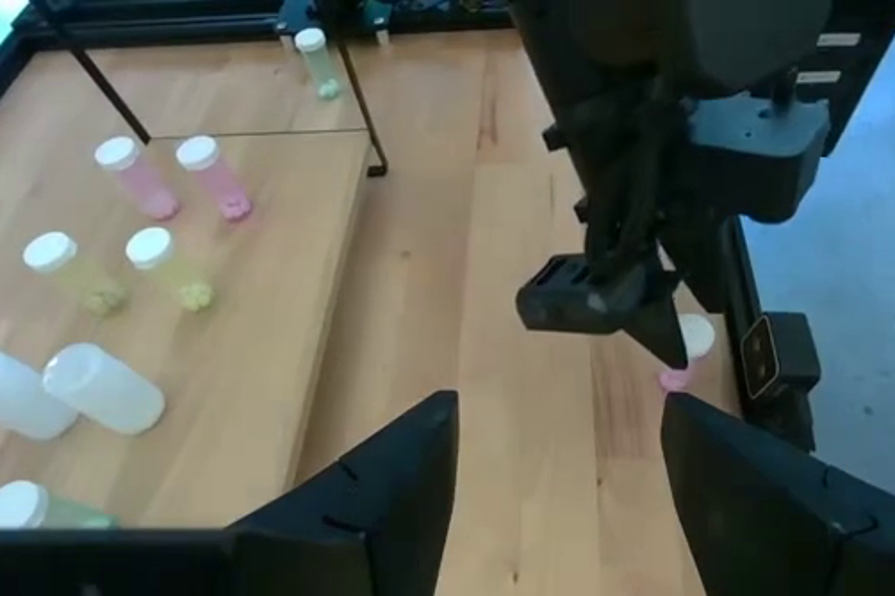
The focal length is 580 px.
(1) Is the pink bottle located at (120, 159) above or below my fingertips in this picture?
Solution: Above.
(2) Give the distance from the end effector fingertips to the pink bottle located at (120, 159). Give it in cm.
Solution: 42.0 centimetres.
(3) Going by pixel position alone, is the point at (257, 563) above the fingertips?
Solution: No.
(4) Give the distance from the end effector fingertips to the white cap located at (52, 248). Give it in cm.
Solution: 38.6 centimetres.
